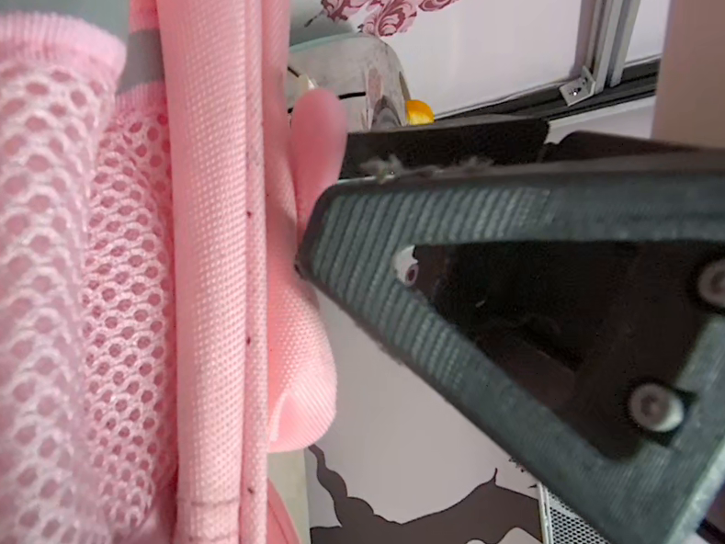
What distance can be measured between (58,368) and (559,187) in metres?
0.085

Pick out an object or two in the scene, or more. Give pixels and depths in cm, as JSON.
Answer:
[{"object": "backpack", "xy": [209, 237], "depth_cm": 7.7}]

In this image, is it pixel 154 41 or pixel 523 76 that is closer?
pixel 154 41

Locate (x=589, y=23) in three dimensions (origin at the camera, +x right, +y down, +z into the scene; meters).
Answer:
(0.237, -0.262, 0.820)

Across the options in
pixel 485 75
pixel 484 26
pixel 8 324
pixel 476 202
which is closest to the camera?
pixel 8 324

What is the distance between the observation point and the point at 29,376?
5.6 cm

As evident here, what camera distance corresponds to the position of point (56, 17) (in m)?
0.058

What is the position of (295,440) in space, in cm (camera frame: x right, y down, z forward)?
(-1.2, 2.8, 11.1)

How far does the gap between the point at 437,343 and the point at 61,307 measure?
0.070 metres

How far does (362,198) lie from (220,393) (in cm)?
4.5

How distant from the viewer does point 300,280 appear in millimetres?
117

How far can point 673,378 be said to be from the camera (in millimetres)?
124

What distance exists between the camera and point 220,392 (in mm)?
77

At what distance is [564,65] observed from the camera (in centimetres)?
88.3

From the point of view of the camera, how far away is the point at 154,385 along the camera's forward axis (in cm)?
7.5

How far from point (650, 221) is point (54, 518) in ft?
0.326

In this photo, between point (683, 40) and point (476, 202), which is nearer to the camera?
point (476, 202)

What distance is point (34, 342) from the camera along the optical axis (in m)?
0.056
